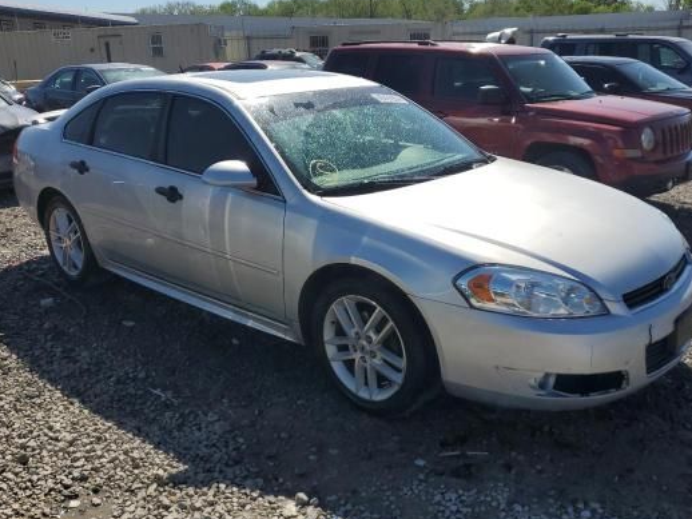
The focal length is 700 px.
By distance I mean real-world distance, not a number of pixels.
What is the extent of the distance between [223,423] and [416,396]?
1.00 m

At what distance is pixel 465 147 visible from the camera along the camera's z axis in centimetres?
453

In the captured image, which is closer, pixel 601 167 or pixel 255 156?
pixel 255 156

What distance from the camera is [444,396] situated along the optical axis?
368cm

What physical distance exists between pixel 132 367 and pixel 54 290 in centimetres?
163

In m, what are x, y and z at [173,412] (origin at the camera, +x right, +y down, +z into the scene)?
(-0.90, 0.80, 3.71)

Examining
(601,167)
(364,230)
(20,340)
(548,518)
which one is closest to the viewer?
(548,518)

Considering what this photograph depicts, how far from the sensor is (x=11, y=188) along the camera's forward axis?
8.93 meters

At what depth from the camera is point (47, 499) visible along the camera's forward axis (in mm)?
3064

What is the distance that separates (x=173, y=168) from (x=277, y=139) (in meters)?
0.79

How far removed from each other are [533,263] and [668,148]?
465 centimetres

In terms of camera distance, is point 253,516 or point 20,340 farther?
point 20,340

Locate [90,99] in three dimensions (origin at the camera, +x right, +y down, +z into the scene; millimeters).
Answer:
(-1856, -1164, 5110)

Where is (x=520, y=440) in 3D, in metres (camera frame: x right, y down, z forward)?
(0.82, 0.85, 3.31)

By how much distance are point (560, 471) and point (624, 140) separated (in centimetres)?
445

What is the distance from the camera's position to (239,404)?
3.76 m

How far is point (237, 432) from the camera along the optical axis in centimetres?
350

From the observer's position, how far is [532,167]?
4.50 meters

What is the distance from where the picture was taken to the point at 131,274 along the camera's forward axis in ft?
15.8

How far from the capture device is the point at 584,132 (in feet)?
22.3

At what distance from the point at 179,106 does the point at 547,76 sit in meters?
4.81

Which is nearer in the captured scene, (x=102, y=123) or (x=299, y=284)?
(x=299, y=284)

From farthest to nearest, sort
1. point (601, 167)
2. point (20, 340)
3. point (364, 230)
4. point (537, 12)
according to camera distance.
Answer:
point (537, 12) > point (601, 167) > point (20, 340) > point (364, 230)
